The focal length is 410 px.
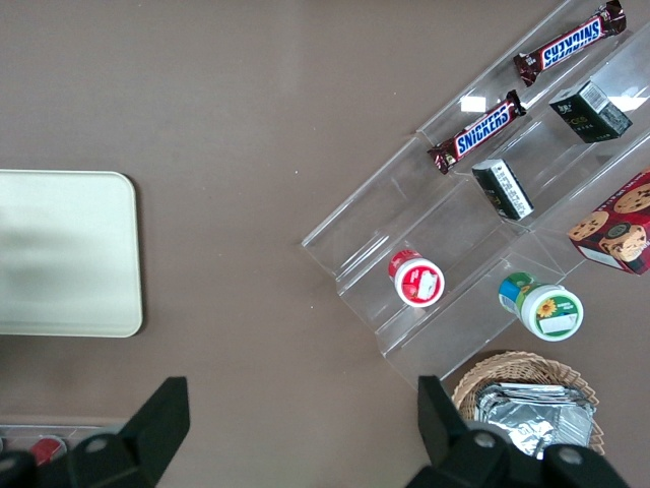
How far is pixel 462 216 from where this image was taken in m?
0.593

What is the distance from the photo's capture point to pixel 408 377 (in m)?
0.602

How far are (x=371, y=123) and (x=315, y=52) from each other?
12.3 cm

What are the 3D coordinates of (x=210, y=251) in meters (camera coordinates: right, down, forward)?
(-0.182, 0.016, 0.607)

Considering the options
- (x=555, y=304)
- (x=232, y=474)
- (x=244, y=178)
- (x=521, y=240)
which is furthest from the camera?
(x=232, y=474)

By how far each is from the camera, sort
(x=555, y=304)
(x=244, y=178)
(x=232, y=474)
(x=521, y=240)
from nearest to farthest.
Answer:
(x=555, y=304)
(x=521, y=240)
(x=244, y=178)
(x=232, y=474)

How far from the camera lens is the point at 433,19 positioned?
0.552m

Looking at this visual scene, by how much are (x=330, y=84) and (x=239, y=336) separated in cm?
39.9

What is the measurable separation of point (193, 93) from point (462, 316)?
485mm

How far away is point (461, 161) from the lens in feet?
1.787

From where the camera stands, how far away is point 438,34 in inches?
21.86

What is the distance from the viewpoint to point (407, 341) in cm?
53.5

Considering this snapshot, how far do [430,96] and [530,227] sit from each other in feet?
0.739

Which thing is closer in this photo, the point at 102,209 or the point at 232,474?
the point at 102,209

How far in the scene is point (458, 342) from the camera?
543mm

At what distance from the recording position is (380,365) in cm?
63.1

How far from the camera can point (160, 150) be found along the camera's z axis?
0.586 metres

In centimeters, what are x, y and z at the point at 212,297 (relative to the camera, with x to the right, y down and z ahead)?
(-18.2, 8.7, 61.9)

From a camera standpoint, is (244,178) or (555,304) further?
(244,178)

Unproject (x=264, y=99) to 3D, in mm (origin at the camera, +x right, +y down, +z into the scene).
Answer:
(-94, -201, 571)

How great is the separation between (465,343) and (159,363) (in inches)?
18.30

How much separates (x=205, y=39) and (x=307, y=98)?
159 mm

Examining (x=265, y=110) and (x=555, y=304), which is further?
(x=265, y=110)
